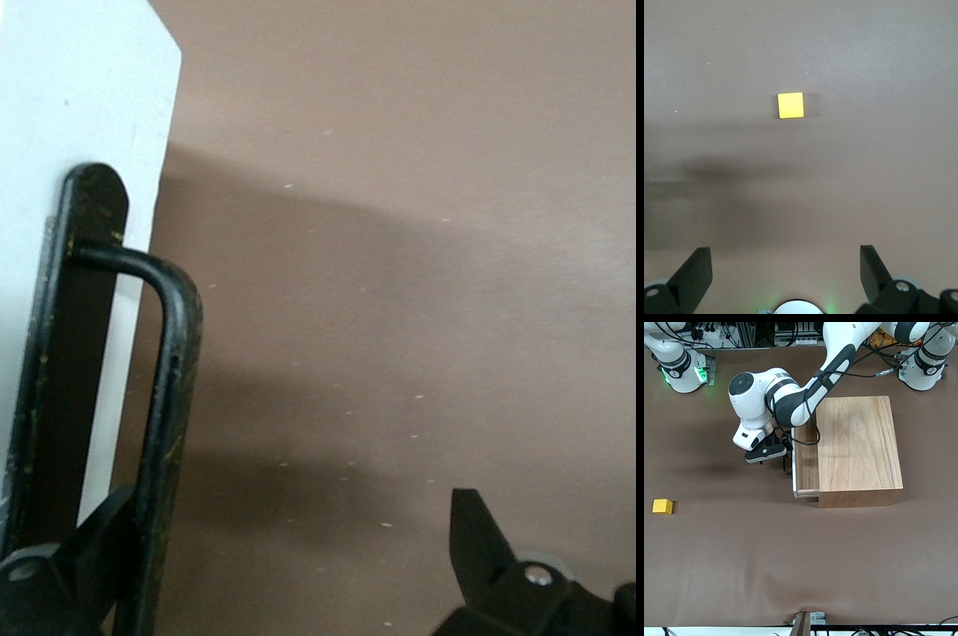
Prompt: To get my fingers lined up with the black handle at (175, 397), which way and how far do I move sideways? Measure in meters. Roughly is fine. Reply in plain English.
Response: Centering the tool tip on the black handle at (175, 397) calls for a sideways translation of 0.03 m left.

